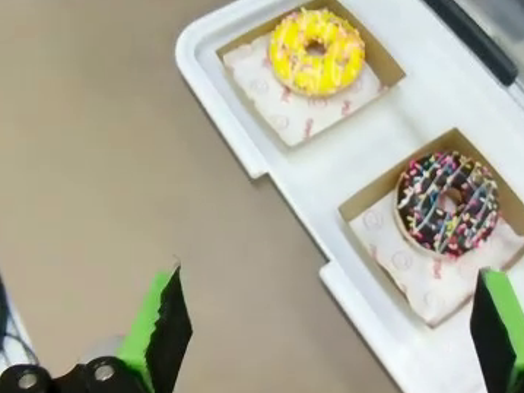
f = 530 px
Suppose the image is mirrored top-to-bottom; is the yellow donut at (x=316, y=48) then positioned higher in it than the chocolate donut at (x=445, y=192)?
no
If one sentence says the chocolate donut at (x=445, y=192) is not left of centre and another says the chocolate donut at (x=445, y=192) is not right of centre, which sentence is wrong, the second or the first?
the second
